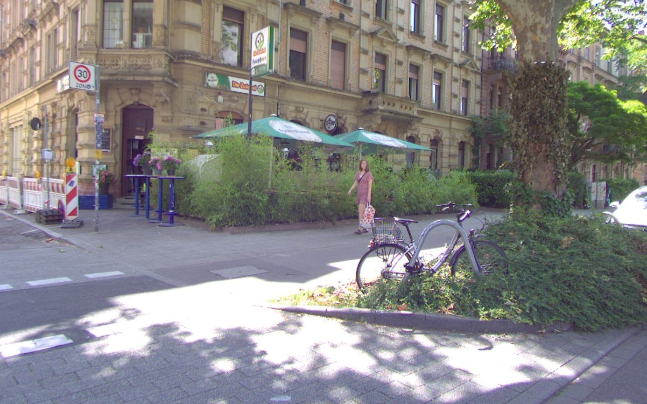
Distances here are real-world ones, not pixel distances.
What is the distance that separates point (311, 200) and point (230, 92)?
6.16m

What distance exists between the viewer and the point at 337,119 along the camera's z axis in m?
19.9

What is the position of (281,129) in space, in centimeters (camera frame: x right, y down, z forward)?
(-126, -208, 1364)

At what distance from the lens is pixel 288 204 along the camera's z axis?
38.0 ft

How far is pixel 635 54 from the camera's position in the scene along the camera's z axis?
4723 cm

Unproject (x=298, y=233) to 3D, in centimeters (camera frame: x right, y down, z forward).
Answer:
(-59, 70, 1084)

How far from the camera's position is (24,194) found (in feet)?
45.1

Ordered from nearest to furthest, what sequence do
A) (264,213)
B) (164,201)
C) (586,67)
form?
1. (264,213)
2. (164,201)
3. (586,67)

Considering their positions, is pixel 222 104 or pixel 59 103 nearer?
pixel 222 104

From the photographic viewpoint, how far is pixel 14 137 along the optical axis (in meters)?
25.8

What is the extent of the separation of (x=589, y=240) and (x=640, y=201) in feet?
21.9

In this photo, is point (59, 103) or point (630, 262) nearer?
point (630, 262)

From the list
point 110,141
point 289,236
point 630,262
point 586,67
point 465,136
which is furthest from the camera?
point 586,67

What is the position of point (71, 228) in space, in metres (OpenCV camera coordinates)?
(-5.98, 0.62, 10.60)

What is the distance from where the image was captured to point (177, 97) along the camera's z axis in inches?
609

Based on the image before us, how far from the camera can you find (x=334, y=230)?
11.6 metres

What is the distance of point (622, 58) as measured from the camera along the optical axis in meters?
47.1

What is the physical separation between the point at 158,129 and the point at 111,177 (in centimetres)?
223

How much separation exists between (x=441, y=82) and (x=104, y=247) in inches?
927

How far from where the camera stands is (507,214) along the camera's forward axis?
7.20 meters

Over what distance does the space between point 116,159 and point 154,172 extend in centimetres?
484

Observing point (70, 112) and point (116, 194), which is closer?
point (116, 194)

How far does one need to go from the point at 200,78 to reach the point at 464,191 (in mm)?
10553
